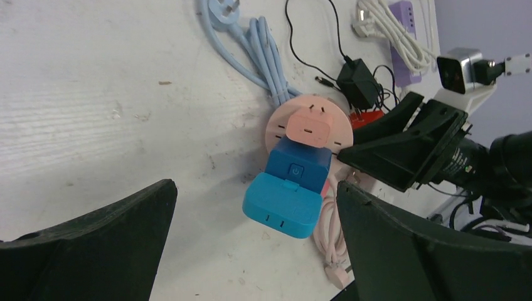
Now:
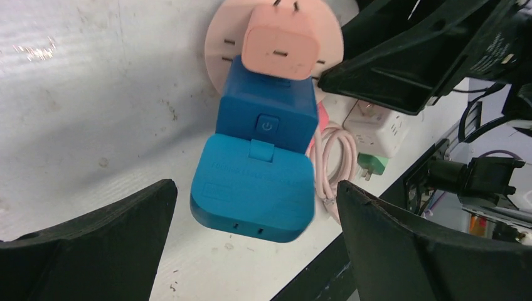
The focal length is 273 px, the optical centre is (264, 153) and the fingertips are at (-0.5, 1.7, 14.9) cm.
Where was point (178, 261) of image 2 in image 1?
[199, 286]
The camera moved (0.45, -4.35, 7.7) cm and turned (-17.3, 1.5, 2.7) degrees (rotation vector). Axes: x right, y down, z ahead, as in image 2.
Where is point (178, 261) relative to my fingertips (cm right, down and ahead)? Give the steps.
Same point in image 1: (199, 286)
Lens distortion: small
With the camera's turn undone = (199, 286) rotated by (17.3, -1.5, -2.7) degrees = (202, 198)
Disparity in y = 198 − 261 = -63 px
Pixels from centre = 198 − 153 = 45 px
Depth = (focal length × move down − pixels from centre × move ahead) ÷ disparity = (273 × (-4.35) − 45 × 7.7) ÷ (-63) = (-1187.55 − 346.5) ÷ (-63) = -1534.05 ÷ (-63) = 24.3 cm
Right of the camera = (x − centre x) × depth ÷ focal length = (178 − 264) × 24.3 ÷ 273 = -7.7 cm
Down from the camera = (y − centre y) × depth ÷ focal length = (261 − 153) × 24.3 ÷ 273 = 9.6 cm
From the fingertips = (right, down, depth) − fingertips = (-7.7, 9.6, 24.3) − (-0.5, 1.7, 14.9) = (-7.2, 7.9, 9.4) cm
Between the fingers? no
